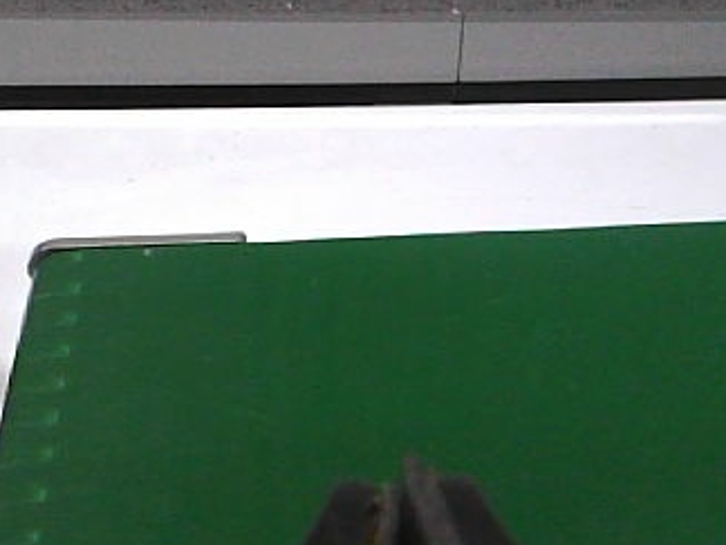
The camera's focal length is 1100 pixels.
Q: distance between the surface at 545,326 and the surface at 473,431? Around 55 mm
Depth estimate for the surface at 473,431, please. Around 351 mm
What is the distance between the camera and the surface at 187,364? Around 372 mm
Depth-wise, the surface at 364,173 or the surface at 545,326: which comes first? The surface at 545,326
how far away is the surface at 5,234 from the surface at 668,167 Around 329 mm
What is the depth value of the surface at 5,234? Around 523 mm
What's the distance from my viewpoint to the surface at 258,137? Around 579 mm
Please verify whether the lens is less than 900 mm from the surface at 668,167. Reply YES or NO. YES
